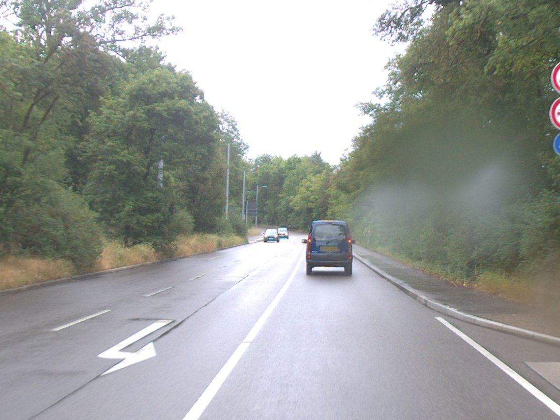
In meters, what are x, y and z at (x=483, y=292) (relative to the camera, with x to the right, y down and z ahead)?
(4.64, 1.78, 17.51)

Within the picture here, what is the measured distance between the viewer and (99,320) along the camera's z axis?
13.3 meters

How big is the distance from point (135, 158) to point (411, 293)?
1881 cm

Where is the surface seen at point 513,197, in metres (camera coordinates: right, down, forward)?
(6.10, -0.32, 19.95)

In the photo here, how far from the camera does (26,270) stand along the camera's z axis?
20223mm

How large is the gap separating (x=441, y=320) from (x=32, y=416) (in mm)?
8254

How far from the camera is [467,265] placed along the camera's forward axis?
2210 cm

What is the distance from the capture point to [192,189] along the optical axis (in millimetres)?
52468

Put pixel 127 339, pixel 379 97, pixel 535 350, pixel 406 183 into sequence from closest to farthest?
1. pixel 535 350
2. pixel 127 339
3. pixel 406 183
4. pixel 379 97

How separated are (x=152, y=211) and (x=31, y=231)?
11596 mm

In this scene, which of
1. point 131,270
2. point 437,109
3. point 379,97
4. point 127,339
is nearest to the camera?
point 127,339

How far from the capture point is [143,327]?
12427 millimetres

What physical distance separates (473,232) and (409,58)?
6.73m

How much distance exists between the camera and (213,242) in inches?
2094

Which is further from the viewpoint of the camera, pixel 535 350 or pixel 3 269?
pixel 3 269

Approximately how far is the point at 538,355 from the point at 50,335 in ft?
22.4

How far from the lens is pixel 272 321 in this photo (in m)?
13.1

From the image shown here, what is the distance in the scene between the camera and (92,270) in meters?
25.4

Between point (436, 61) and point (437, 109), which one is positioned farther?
point (437, 109)

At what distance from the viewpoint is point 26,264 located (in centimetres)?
2043

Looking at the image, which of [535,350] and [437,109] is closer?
[535,350]

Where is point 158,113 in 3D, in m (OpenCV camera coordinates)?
(-5.13, -3.90, 33.95)

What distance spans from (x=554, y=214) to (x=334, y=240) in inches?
436
